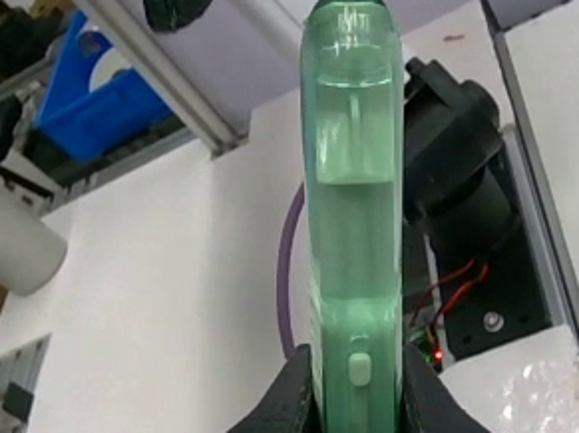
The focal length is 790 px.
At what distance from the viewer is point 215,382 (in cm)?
63.4

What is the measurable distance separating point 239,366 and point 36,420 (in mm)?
231

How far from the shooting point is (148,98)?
1.064m

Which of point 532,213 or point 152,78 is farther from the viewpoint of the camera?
point 152,78

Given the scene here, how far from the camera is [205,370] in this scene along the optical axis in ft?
2.131

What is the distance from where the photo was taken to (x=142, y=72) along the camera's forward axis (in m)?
0.785

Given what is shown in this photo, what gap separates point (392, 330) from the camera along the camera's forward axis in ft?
0.353

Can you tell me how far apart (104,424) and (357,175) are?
2.067 ft

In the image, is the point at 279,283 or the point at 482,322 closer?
the point at 482,322

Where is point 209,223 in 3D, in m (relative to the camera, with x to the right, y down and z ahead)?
(-0.076, 0.007, 0.777)

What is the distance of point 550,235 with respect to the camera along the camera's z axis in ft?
1.765

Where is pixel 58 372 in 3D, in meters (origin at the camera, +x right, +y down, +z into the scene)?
(-0.219, 0.150, 0.769)

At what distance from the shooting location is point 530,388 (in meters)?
0.464

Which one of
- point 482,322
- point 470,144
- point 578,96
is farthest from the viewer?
point 578,96

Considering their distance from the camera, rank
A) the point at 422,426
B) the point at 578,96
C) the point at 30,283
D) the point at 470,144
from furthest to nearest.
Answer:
the point at 30,283 > the point at 578,96 > the point at 470,144 > the point at 422,426

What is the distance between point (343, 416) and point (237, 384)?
52.1 cm

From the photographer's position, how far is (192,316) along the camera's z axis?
0.705 m

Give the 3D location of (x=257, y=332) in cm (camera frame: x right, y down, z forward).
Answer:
(-2.5, 9.5, 64.2)

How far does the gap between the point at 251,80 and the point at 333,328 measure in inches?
29.06

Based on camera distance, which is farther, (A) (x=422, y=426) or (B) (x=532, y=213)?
(B) (x=532, y=213)

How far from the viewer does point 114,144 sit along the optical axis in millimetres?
1119

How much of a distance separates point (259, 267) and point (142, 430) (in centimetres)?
16.7

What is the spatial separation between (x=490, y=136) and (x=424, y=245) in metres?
0.132
